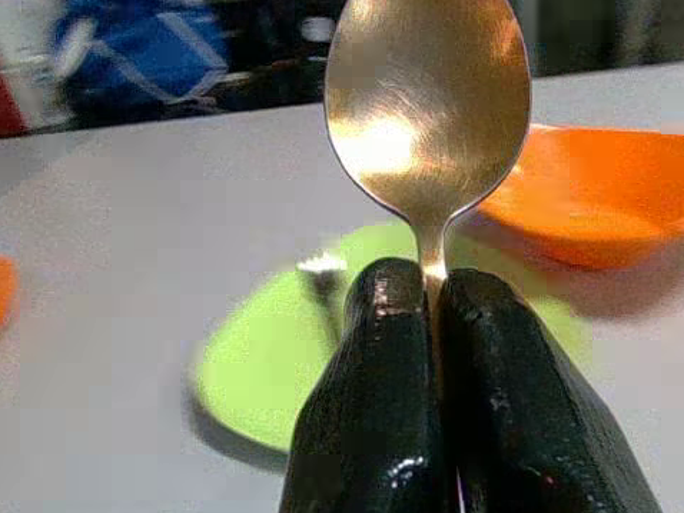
For the gold spoon at pixel (428, 77) versus the surface at (253, 316), closer to the camera is the gold spoon at pixel (428, 77).
The distance between the lens and the surface at (251, 75) is 108 centimeters.
The distance from the camera to the surface at (219, 430) is 31 centimeters.
The vector from the gold spoon at pixel (428, 77) to the surface at (219, 430) has a length of 25 centimeters.
The estimated distance from the surface at (424, 387) to the surface at (583, 136) is 44 centimeters.
Measured in 3D, the distance from the surface at (441, 247) to the surface at (253, 316) is 28 centimeters.
Relative to the camera, the surface at (332, 376) sits at a depth of 7 centimeters.
